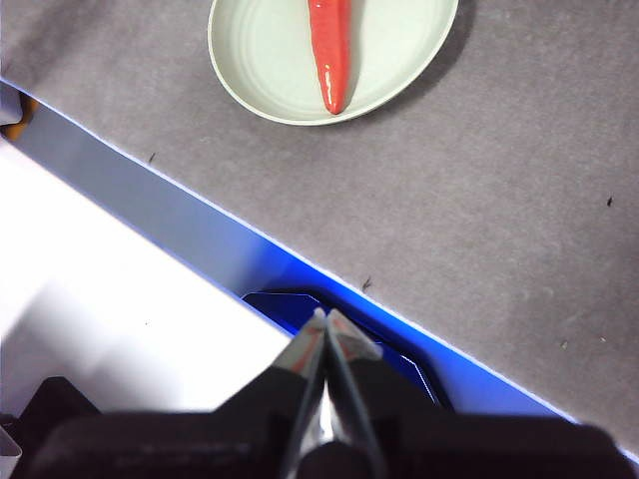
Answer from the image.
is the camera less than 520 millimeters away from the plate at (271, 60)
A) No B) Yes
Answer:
B
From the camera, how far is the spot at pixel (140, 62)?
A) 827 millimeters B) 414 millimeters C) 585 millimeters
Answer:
B
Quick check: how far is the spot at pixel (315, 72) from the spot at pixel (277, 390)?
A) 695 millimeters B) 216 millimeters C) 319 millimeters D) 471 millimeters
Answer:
C
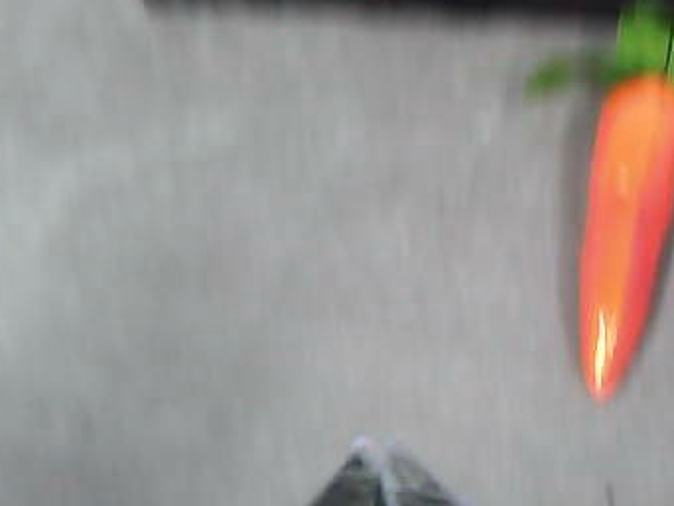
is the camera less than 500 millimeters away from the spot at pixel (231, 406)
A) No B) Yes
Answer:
B
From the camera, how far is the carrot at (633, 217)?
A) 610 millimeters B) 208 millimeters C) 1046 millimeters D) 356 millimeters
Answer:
D
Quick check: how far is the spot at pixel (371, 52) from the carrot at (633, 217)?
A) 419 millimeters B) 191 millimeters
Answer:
B
